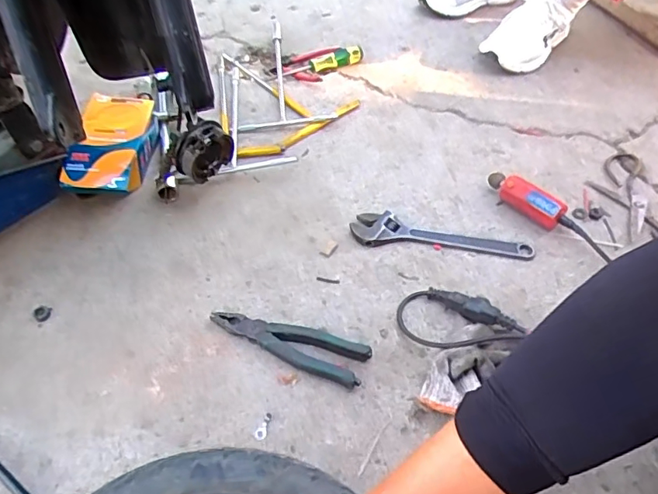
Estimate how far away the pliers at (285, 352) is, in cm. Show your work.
Opposite edges: (217, 311), (365, 361)
Physical span across the view ≈ 18.1 cm
Span in pixels = √((365 - 217)² + (361 - 311)²) = 156 px
Focal length ≈ 520 px
Distance from the camera = focal length × physical span / span in pixels = 520 × 18.1 / 156 = 60.3 cm
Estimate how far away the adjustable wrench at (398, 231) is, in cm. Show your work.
Opposite edges: (350, 229), (531, 246)
Physical span across the view ≈ 25.3 cm
Span in pixels = √((531 - 350)² + (246 - 229)²) = 182 px
Distance from the camera = focal length × physical span / span in pixels = 520 × 25.3 / 182 = 72.3 cm
